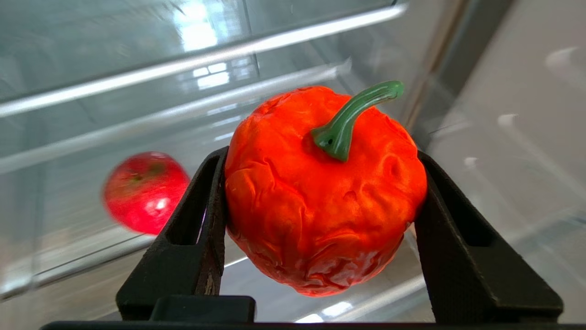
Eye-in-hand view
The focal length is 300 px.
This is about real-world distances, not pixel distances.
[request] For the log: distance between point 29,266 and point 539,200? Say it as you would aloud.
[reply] fifty centimetres
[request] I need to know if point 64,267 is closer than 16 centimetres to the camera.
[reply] no
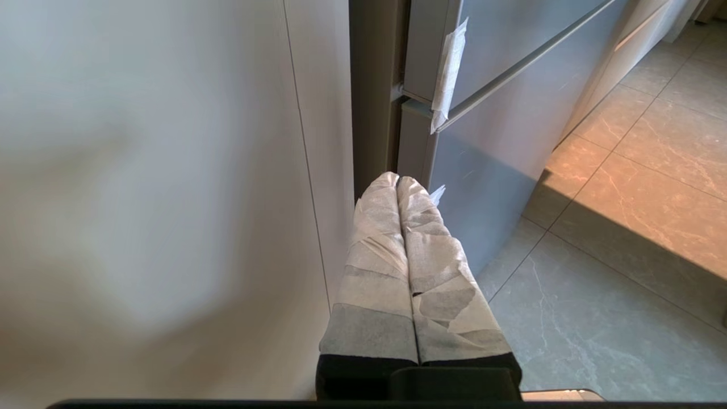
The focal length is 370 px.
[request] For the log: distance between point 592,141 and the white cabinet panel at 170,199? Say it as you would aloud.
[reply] one hundred seventy-nine centimetres
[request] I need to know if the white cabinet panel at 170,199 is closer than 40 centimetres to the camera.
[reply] yes
